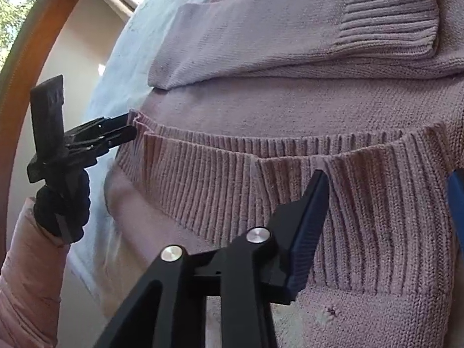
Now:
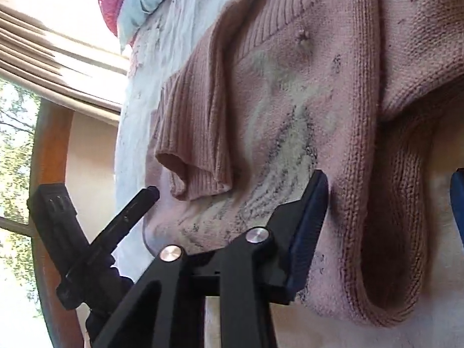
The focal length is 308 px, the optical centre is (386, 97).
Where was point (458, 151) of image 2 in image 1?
out of view
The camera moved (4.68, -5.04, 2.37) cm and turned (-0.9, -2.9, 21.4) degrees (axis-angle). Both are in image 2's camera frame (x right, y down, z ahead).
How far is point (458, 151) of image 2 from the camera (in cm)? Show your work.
Match in image 1: out of view, so can't triangulate
Estimated depth ≈ 12.6 cm
